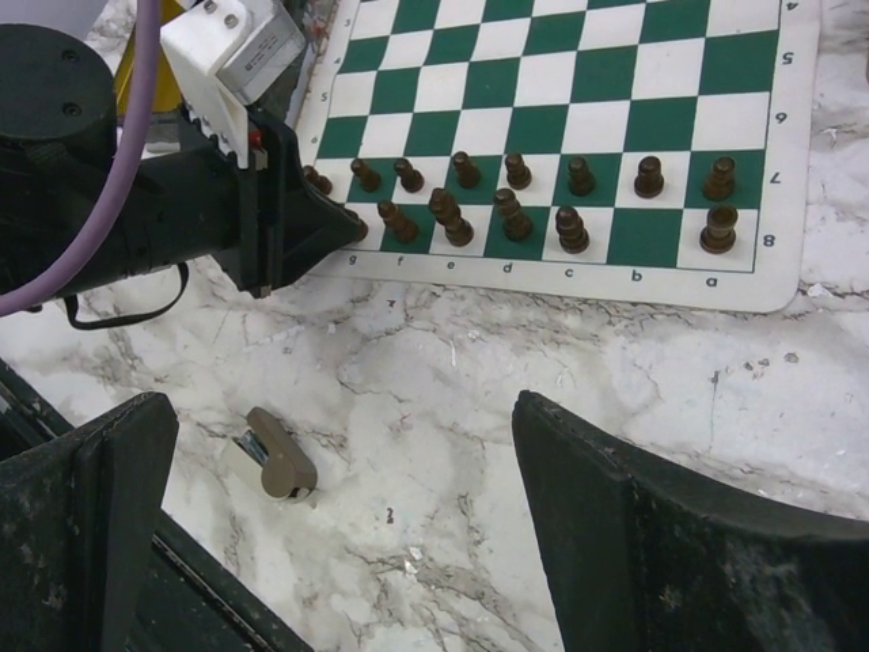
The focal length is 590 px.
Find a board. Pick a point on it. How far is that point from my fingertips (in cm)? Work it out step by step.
Where the fingertips would meet: pixel (340, 404), depth ≈ 14.9 cm
Board: pixel (611, 82), depth ≈ 37.4 cm
Ahead = object depth - fingertip depth = 37.4 - 14.9 = 22.5 cm
Right of the fingertips ≈ 16.5 cm
Down from the fingertips ≈ -17.7 cm
Total distance = sqrt(ahead^2 + right^2 + down^2) = sqrt(22.5^2 + 16.5^2 + (-17.7)^2) = 33.0 cm
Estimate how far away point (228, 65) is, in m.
0.251
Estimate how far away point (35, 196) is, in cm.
22.3
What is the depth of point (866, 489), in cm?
26.7
